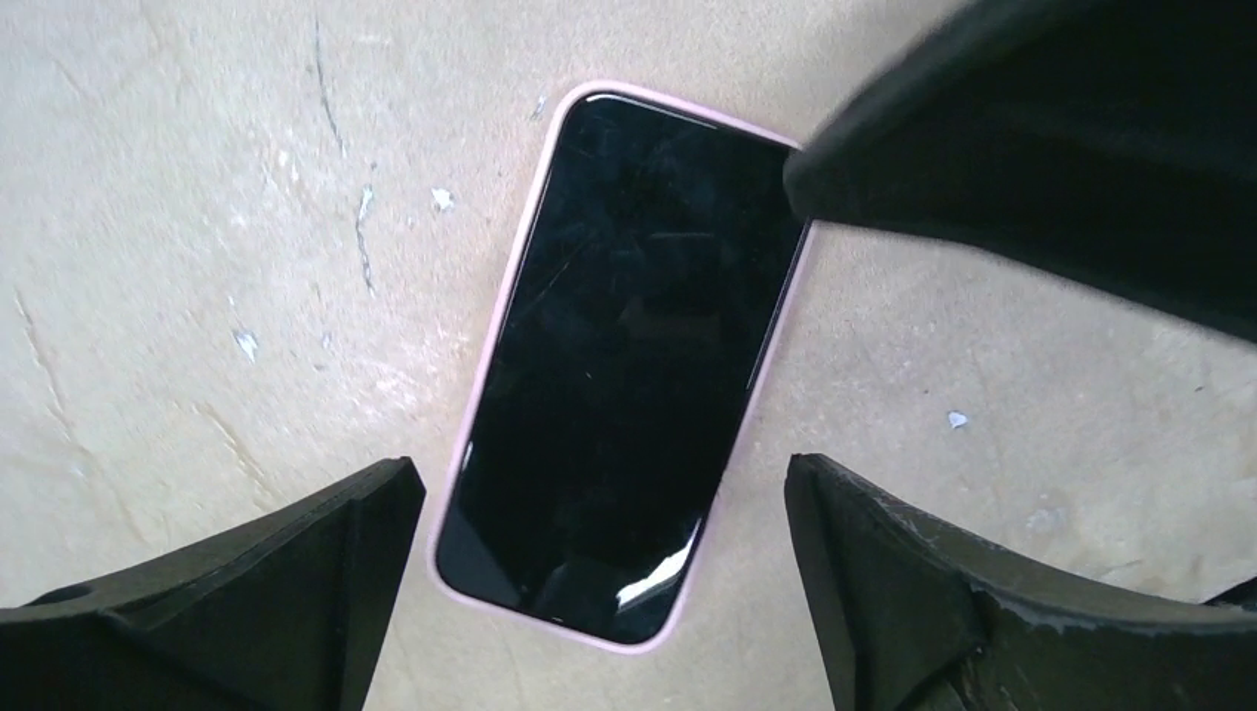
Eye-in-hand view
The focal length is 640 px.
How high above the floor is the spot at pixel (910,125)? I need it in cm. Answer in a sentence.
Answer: Measured up from the floor, the spot at pixel (910,125) is at 10.4 centimeters.
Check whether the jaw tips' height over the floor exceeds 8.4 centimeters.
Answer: No.
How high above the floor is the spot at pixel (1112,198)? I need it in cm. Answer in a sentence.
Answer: The spot at pixel (1112,198) is 10.9 centimeters above the floor.
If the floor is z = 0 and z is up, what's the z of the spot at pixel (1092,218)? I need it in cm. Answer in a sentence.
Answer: Measured up from the floor, the spot at pixel (1092,218) is at 10.6 centimeters.
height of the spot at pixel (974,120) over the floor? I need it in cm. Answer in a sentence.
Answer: The spot at pixel (974,120) is 10.8 centimeters above the floor.
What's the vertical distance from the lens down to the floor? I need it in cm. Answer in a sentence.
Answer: The lens's height over the floor is 18.4 centimeters.
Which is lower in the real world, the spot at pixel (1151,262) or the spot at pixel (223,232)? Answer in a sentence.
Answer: Of the spot at pixel (1151,262) and the spot at pixel (223,232), the spot at pixel (223,232) is lower.
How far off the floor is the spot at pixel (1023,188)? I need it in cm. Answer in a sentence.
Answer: Relative to the floor, the height of the spot at pixel (1023,188) is 10.4 centimeters.
